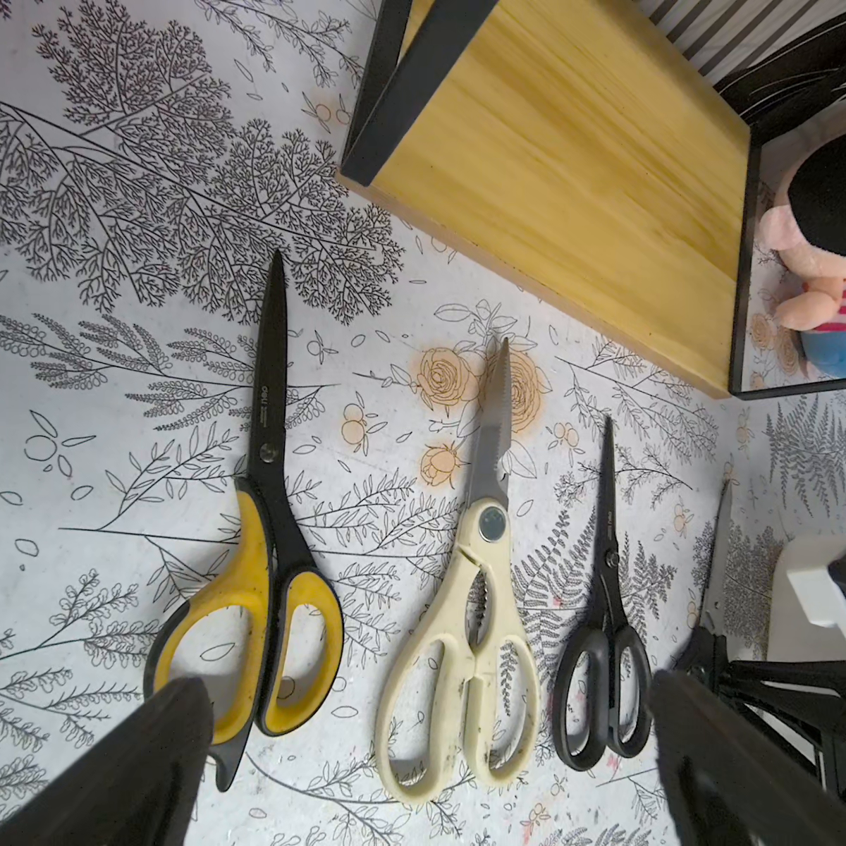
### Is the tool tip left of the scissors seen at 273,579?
no

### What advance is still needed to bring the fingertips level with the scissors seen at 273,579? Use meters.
0.070

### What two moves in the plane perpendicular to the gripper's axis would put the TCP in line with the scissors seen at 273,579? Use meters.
0.054 to the left and 0.038 down

